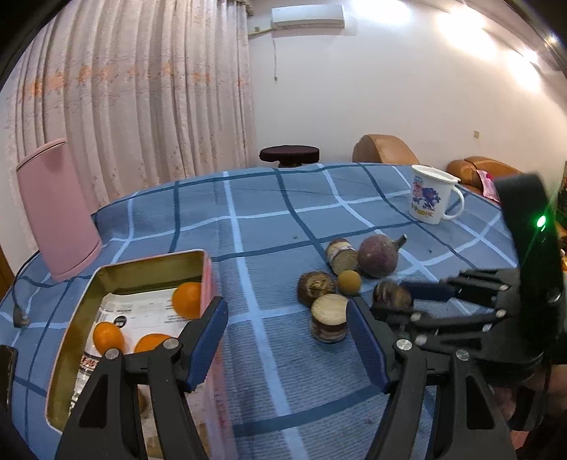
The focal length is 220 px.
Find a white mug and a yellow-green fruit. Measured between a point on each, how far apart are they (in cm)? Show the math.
White mug: pixel (432, 187), depth: about 31.4 cm
Yellow-green fruit: pixel (349, 280), depth: about 21.1 cm
Gap in the image plane: about 23.8 cm
Depth gap = 31.4 - 21.1 = 10.3 cm
Distance = sqrt(gap in the image plane^2 + depth gap^2) = sqrt(23.8^2 + 10.3^2) = 25.9 cm
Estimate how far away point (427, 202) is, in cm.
33.3
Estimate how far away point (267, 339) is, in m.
0.175
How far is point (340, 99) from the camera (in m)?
2.021
